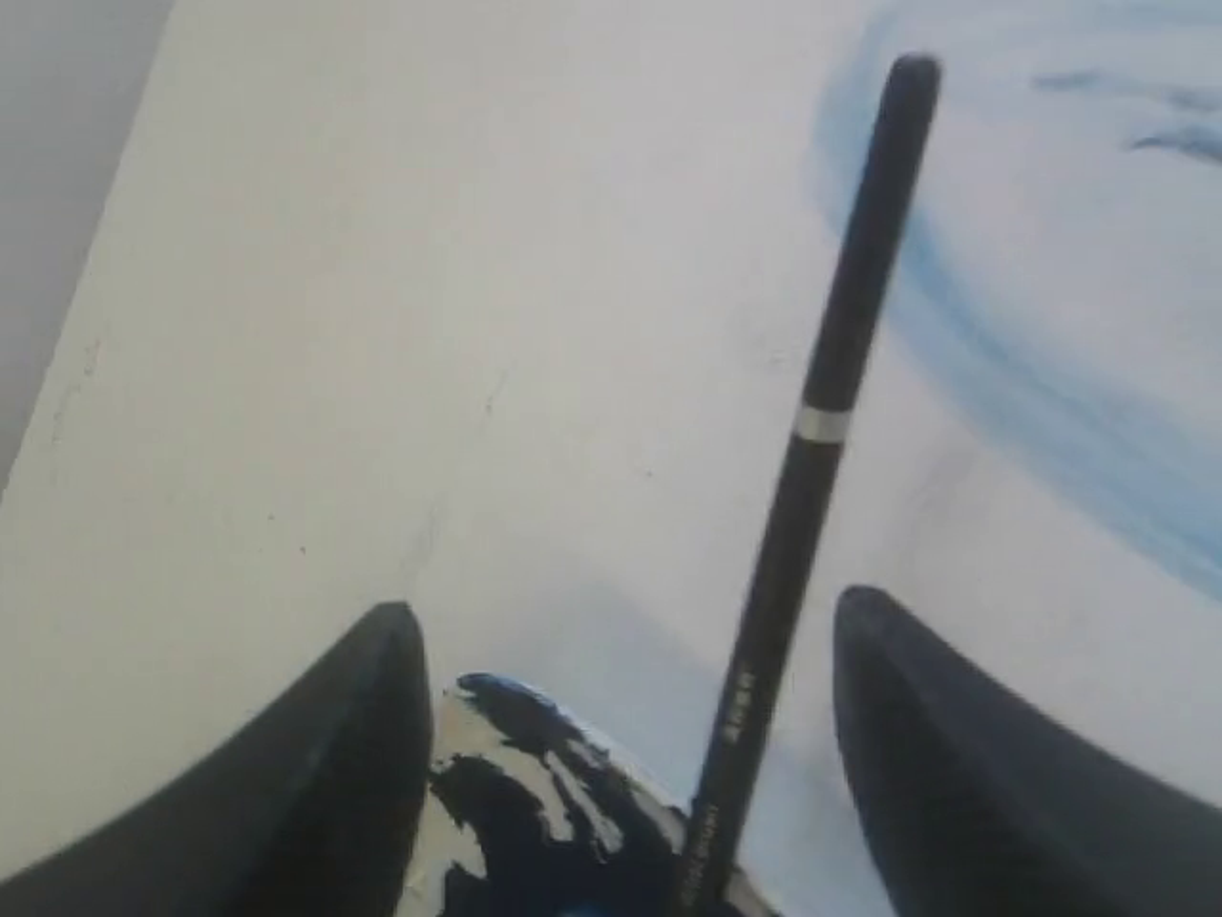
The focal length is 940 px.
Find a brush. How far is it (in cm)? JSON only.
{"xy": [821, 423], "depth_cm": 19.7}
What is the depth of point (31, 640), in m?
0.46
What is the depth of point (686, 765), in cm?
22.1
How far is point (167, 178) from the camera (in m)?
0.37
